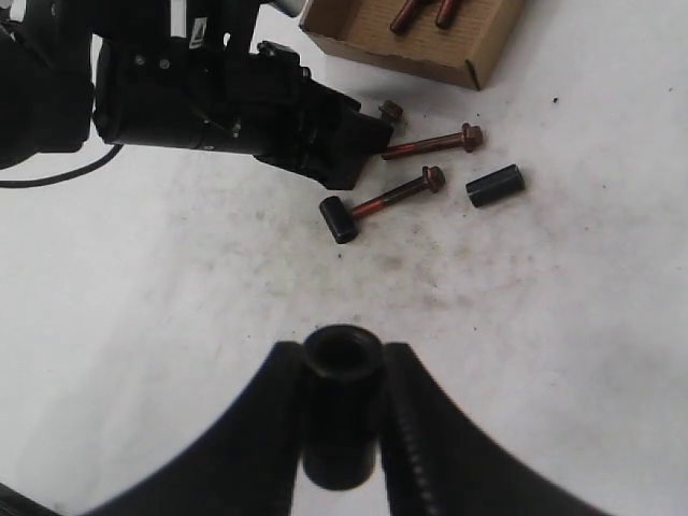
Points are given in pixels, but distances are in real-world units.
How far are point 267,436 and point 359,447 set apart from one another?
0.127 feet

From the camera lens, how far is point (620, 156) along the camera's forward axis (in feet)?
1.06

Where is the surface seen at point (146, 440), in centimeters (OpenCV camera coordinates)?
(-16.6, 17.0, 44.4)

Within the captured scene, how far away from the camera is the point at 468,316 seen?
1.128 feet

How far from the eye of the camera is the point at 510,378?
0.32 m

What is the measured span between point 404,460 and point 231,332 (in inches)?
14.14

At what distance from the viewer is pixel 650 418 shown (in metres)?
0.29

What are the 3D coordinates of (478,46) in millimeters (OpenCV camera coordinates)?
(84, -120, 338)

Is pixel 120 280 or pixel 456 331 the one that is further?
pixel 120 280

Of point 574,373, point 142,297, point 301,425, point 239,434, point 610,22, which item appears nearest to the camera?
point 239,434

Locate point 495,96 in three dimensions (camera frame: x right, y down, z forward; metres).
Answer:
(0.103, -0.097, 0.369)

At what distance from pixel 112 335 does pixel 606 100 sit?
0.45 meters

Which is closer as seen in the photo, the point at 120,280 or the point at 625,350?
the point at 625,350

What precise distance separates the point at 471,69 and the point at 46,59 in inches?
9.67

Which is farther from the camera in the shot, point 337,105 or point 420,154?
point 420,154

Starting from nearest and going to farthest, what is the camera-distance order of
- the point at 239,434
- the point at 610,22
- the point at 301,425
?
the point at 239,434 → the point at 301,425 → the point at 610,22

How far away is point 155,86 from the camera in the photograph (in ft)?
0.89

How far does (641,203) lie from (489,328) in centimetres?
11.5

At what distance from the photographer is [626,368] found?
29.7 centimetres

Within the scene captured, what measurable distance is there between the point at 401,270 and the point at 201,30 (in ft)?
0.65

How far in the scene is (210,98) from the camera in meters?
0.28

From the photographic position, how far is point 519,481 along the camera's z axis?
6.9 cm

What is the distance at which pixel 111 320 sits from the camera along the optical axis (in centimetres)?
49.6
